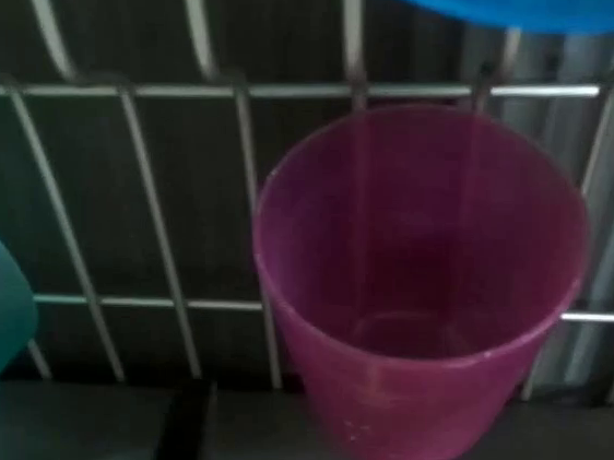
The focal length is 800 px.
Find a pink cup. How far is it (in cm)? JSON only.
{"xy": [423, 291], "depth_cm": 25.0}
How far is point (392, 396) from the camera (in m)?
0.182
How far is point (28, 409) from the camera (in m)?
0.302
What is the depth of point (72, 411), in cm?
30.1
